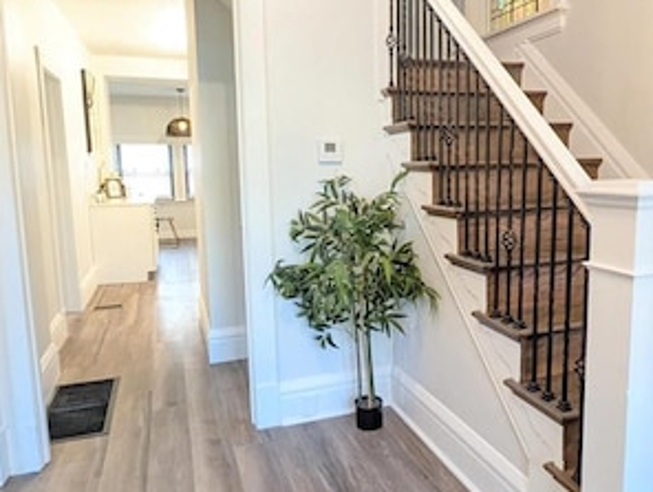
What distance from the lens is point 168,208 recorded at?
10416 millimetres

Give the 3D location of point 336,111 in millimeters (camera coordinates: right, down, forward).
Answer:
(74, -664, 2685)

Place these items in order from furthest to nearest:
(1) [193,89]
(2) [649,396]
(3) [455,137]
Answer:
(1) [193,89] → (3) [455,137] → (2) [649,396]

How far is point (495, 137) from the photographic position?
2.78m

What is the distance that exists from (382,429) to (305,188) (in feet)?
4.04

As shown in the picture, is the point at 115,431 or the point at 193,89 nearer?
the point at 115,431

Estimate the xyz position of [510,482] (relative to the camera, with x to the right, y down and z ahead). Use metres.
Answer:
(0.66, 0.83, 1.87)

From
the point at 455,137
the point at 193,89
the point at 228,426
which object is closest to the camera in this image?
the point at 455,137

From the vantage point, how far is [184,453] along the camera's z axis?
260 cm

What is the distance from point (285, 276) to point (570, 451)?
4.86 ft

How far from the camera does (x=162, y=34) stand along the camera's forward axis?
5889 mm

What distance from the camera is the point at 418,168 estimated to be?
98.0 inches

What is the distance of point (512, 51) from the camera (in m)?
3.28

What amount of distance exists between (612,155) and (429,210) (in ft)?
3.22

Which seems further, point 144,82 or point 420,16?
point 144,82

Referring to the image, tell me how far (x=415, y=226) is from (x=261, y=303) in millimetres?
828

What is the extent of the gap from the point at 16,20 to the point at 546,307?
3151 mm

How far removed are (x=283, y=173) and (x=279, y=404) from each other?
1139 mm

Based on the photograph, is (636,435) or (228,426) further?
(228,426)

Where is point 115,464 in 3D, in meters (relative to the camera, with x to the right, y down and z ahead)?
(-0.87, 0.94, 2.55)

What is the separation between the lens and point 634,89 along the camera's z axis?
7.63 ft

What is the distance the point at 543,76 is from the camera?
9.64 feet

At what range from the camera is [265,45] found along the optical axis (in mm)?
2552
